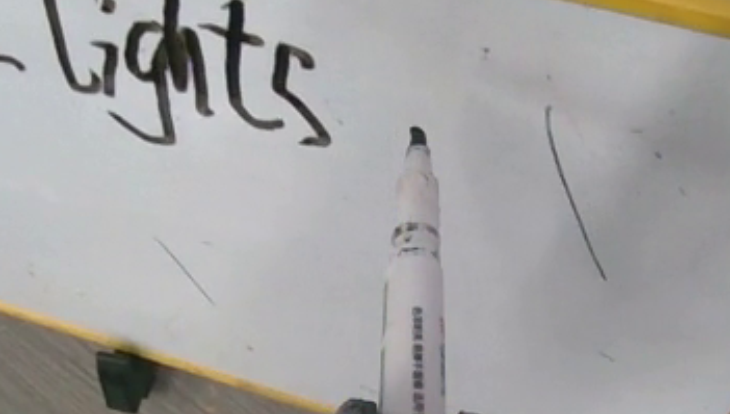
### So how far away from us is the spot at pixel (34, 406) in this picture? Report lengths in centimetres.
about 39.9 centimetres

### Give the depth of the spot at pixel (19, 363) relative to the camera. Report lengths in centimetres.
about 40.1 centimetres

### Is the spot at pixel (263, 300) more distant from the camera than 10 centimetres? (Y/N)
Y

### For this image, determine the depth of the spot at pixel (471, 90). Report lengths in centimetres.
about 20.3 centimetres

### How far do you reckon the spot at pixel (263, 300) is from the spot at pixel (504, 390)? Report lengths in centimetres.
about 8.5 centimetres

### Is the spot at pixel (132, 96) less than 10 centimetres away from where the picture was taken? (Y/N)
N

